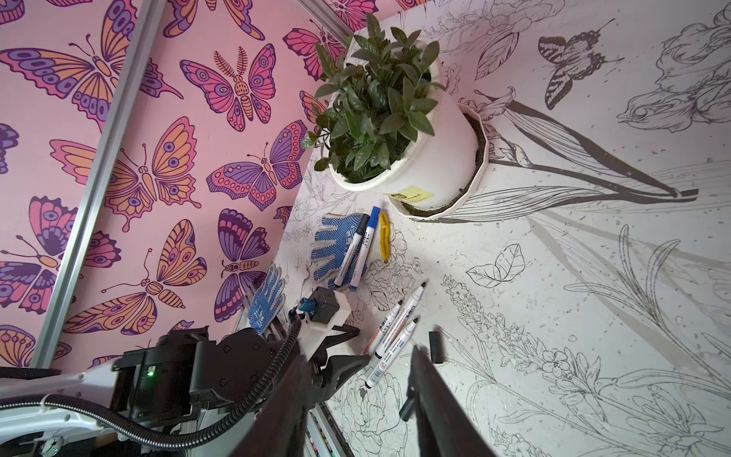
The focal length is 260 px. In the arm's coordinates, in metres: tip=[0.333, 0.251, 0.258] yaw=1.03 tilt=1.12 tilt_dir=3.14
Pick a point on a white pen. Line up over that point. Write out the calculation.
White pen: pixel (397, 346)
Spot straight below the gripper: (538, 352)
Offset right in the image ≈ -0.164 m
Offset up in the image ≈ 0.005 m
Image right, in the arm's axes = (cos(yaw), sin(yaw)) = (cos(1.03), sin(1.03)) = (0.515, 0.857)
Image up, in the arm's axes = (-sin(yaw), cos(yaw)) = (-0.857, 0.515)
Move = offset right · image right + offset up · image up = -0.164 · (0.515, 0.857) + 0.005 · (-0.857, 0.515) = (-0.089, -0.138) m
Target = tip + move = (0.333, 0.251) + (-0.089, -0.138) = (0.244, 0.113) m
Length of the move = √((-0.089)² + (-0.138)²) = 0.164 m
Lined up already (within 0.02 m)? 0.164 ≥ 0.02, so no
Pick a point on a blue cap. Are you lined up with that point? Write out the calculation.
Blue cap: pixel (377, 210)
Spot straight below the gripper: (538, 352)
Offset right in the image ≈ -0.180 m
Offset up in the image ≈ 0.202 m
Image right, in the arm's axes = (cos(yaw), sin(yaw)) = (cos(1.03), sin(1.03)) = (0.515, 0.857)
Image up, in the arm's axes = (-sin(yaw), cos(yaw)) = (-0.857, 0.515)
Move = offset right · image right + offset up · image up = -0.180 · (0.515, 0.857) + 0.202 · (-0.857, 0.515) = (-0.266, -0.050) m
Target = tip + move = (0.333, 0.251) + (-0.266, -0.050) = (0.067, 0.201) m
Length of the move = √((-0.266)² + (-0.050)²) = 0.271 m
Lined up (within 0.02 m)? 0.271 ≥ 0.02, so no
